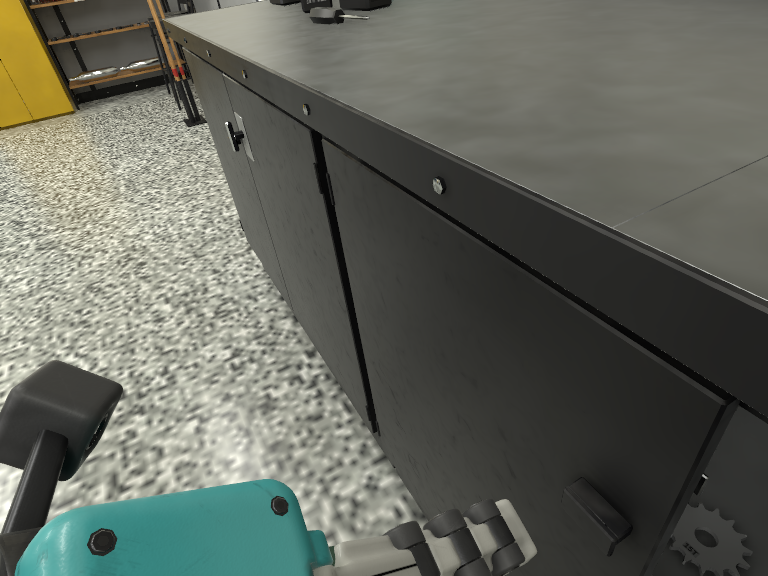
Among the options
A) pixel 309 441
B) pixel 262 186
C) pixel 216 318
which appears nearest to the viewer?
pixel 262 186

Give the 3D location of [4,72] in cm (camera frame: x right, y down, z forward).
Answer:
(-346.5, -196.8, 432.1)

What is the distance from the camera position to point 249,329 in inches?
67.57

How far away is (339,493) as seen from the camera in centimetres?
116.9

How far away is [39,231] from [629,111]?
3050 mm

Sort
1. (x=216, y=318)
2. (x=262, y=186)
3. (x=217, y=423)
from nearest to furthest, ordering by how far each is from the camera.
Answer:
(x=262, y=186) < (x=217, y=423) < (x=216, y=318)

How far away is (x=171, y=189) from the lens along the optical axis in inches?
112.60

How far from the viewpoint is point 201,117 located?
13.244 ft

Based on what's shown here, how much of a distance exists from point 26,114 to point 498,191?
572.2cm

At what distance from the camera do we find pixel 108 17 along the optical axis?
4.840 meters

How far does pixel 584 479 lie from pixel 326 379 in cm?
114.8

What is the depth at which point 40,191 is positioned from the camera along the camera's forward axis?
309.2 centimetres

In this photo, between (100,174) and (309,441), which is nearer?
(309,441)

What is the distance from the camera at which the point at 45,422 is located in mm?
130

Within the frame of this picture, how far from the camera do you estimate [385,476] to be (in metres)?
1.191

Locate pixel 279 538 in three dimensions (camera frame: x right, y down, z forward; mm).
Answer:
(-21, 51, 96)

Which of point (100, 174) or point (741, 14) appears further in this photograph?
point (100, 174)

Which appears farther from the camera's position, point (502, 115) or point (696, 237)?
point (502, 115)

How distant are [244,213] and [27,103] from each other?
4.316 m

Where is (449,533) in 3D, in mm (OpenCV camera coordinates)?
(22, 84, 161)

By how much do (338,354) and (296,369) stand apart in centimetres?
44.9

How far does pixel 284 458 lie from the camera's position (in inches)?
49.89

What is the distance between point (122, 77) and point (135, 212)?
10.239ft
